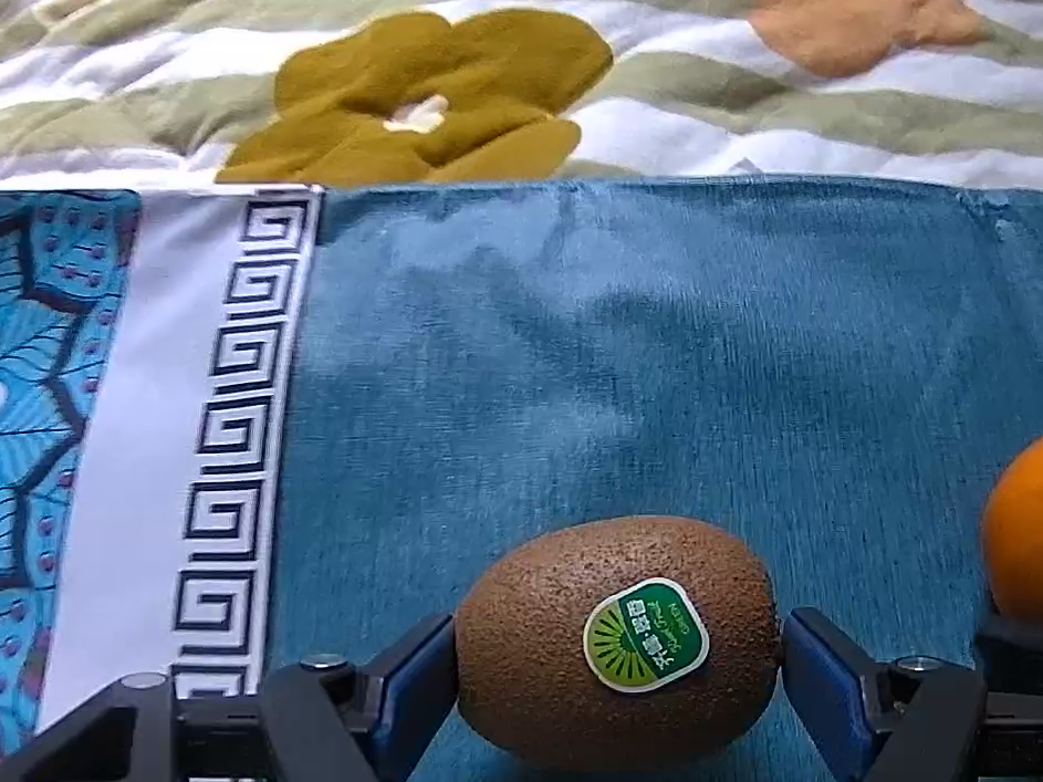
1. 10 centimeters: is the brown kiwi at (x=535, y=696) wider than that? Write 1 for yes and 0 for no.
0
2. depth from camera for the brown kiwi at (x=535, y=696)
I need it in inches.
Depth: 5.3 inches.
